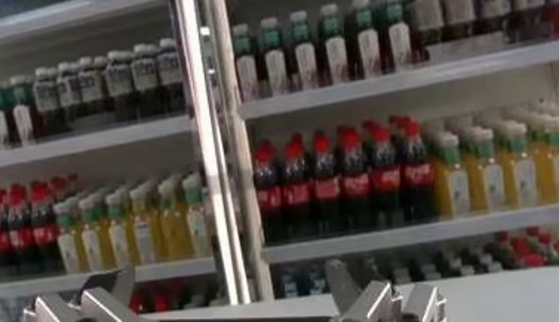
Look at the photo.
farther from camera: the point at (411, 55) than the point at (55, 49)? no
is the point at (295, 267) further away than 0.7 meters from cam yes
I want to know how far the point at (298, 156) is from the camera. ~1.2 meters
